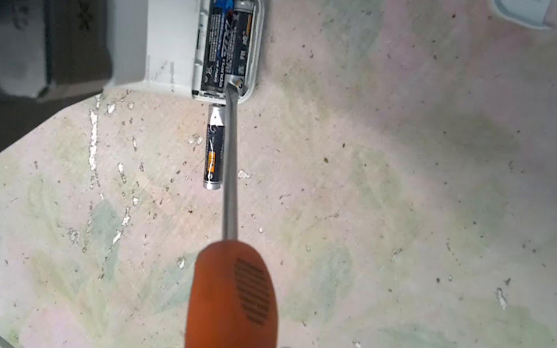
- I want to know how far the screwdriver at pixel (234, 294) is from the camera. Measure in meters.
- I'd estimate 0.089 meters.
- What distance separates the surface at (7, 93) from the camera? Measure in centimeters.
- It's about 6.7 centimeters away.
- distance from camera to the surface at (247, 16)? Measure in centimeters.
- Its depth is about 19.4 centimeters.
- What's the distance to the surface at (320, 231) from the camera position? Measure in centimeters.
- Around 22.6 centimeters.
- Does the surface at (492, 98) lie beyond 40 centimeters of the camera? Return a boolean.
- false
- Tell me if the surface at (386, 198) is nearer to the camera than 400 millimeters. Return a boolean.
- true
